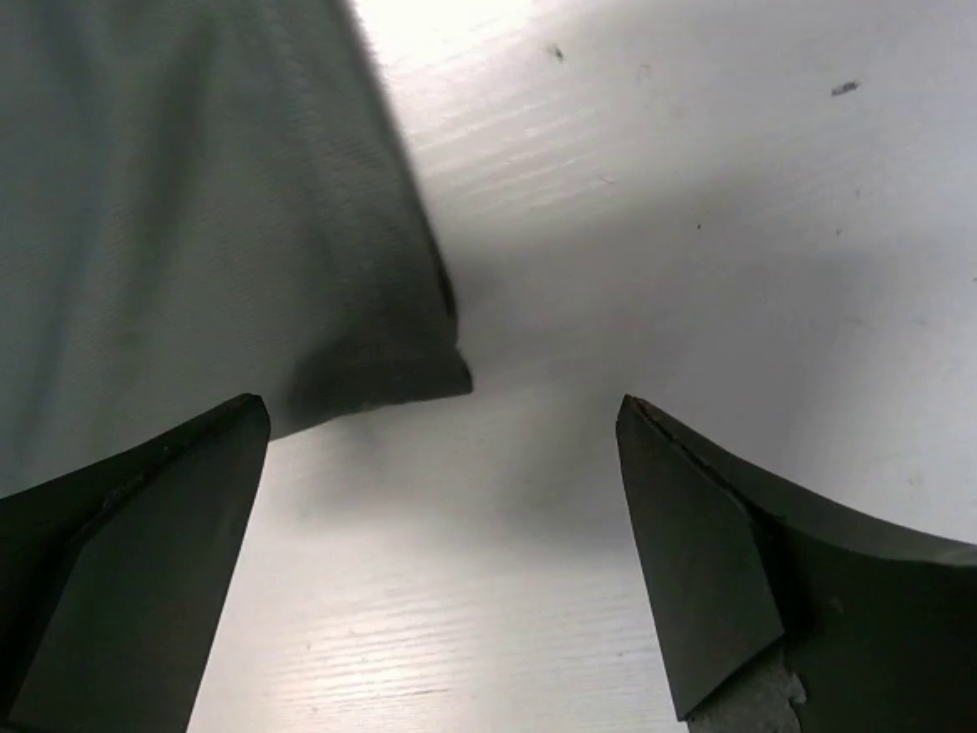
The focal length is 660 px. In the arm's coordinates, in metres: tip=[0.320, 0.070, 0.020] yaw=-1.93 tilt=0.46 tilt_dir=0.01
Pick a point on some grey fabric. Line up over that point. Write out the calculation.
Grey fabric: pixel (179, 226)
Where the gripper would land: (450, 390)
Offset right in the picture ≈ -0.063 m
Offset up in the picture ≈ 0.038 m
Picture right, in the arm's axes = (cos(yaw), sin(yaw)) = (cos(-1.93), sin(-1.93)) = (-0.352, -0.936)
Picture up, in the arm's axes = (-sin(yaw), cos(yaw)) = (0.936, -0.352)
Move = offset right * picture right + offset up * picture up = -0.063 * (-0.352, -0.936) + 0.038 * (0.936, -0.352) = (0.058, 0.046) m
New position = tip + move = (0.320, 0.070) + (0.058, 0.046) = (0.378, 0.116) m
Distance to move = sqrt(0.058^2 + 0.046^2) = 0.074 m
Already lined up (within 0.02 m)? 0.074 >= 0.02, so no
